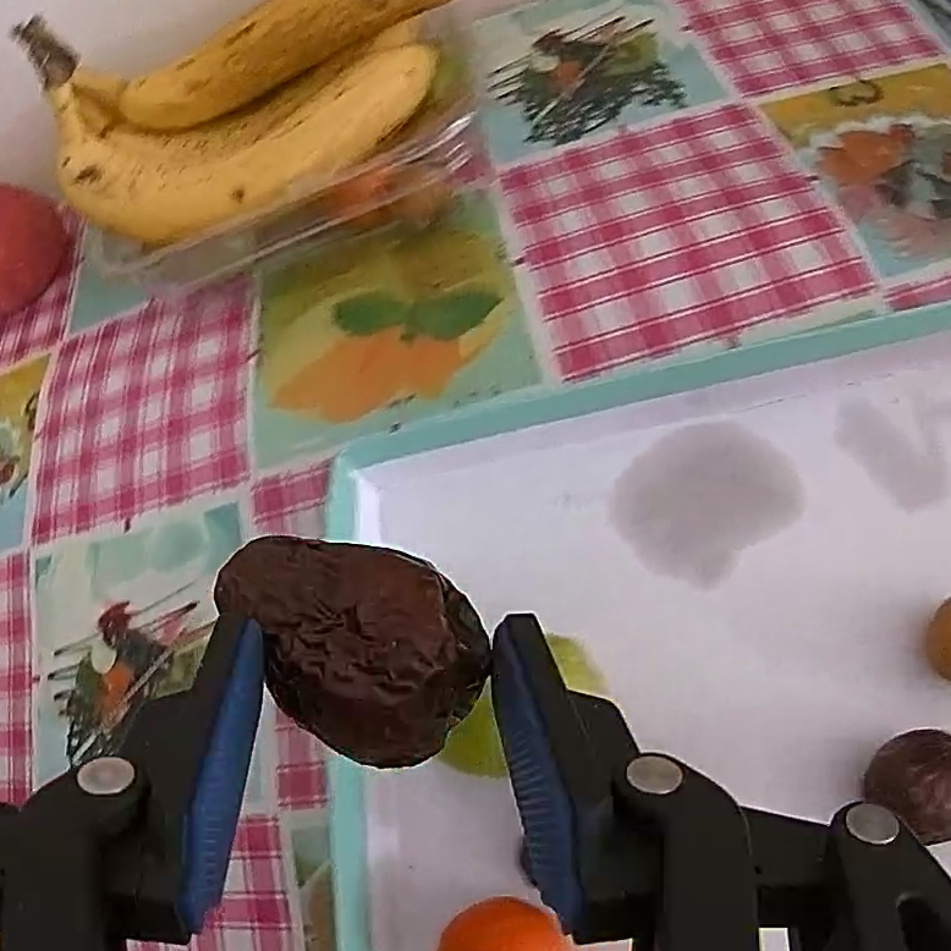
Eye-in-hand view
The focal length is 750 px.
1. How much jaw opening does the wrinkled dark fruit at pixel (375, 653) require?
around 3.3 centimetres
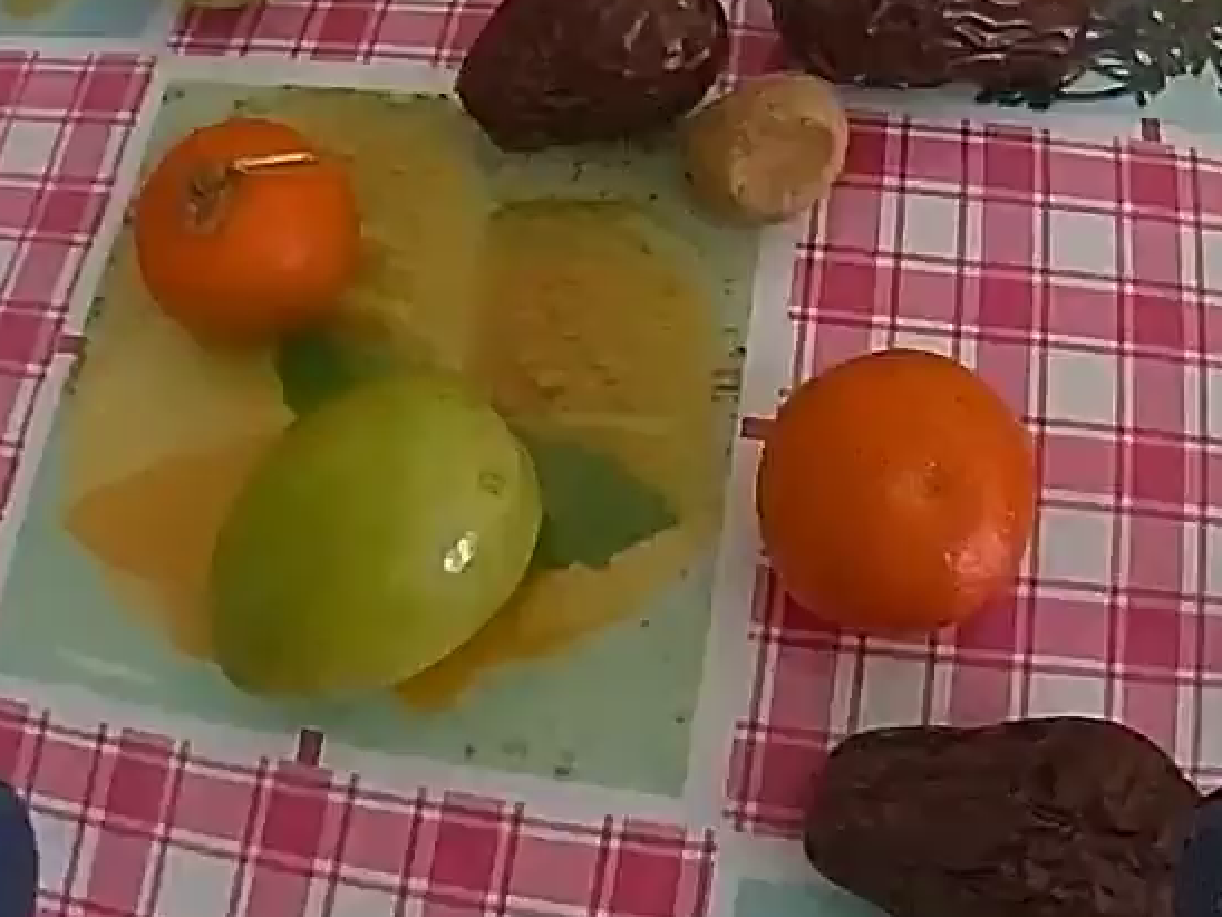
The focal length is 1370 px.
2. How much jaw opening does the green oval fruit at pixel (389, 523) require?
around 3.6 centimetres
